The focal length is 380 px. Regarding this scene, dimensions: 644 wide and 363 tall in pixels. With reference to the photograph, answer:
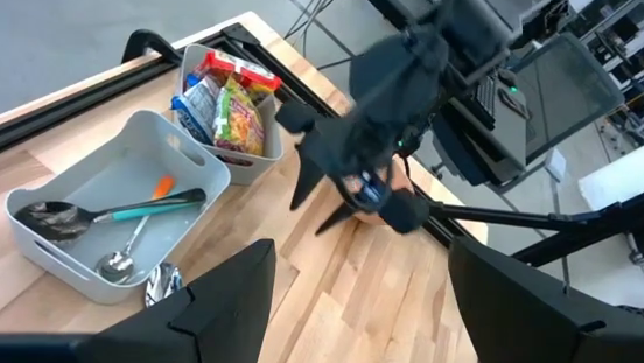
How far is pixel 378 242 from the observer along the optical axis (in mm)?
678

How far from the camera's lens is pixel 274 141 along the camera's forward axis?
0.56 metres

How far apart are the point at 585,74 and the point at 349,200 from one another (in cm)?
197.8

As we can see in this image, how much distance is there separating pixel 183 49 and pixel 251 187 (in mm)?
263

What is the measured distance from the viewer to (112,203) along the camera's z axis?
1.478ft

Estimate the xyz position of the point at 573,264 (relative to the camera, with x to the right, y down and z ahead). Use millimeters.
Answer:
(2101, 692, 3076)

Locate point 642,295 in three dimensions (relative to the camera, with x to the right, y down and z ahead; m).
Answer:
(3.057, 1.091, 3.486)

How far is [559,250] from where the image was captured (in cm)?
68.6

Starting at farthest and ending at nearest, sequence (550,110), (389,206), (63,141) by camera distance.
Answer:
(550,110)
(63,141)
(389,206)

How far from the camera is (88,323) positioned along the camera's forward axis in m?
0.38

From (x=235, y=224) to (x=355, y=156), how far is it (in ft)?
0.89

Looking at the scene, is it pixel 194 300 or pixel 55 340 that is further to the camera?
pixel 194 300

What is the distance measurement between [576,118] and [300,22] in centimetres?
187.2

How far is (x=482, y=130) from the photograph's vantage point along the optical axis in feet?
3.60

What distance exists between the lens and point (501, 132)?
1152 mm

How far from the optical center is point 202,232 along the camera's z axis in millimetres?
498

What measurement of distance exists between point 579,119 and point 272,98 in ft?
5.76

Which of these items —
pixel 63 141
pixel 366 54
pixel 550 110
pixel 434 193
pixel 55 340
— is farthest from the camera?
pixel 550 110

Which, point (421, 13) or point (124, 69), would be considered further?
point (421, 13)

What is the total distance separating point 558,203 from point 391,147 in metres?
3.82

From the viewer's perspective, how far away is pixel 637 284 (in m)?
3.59

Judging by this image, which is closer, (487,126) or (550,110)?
(487,126)

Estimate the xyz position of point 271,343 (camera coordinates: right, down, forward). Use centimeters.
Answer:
(-6.3, 20.2, 46.7)
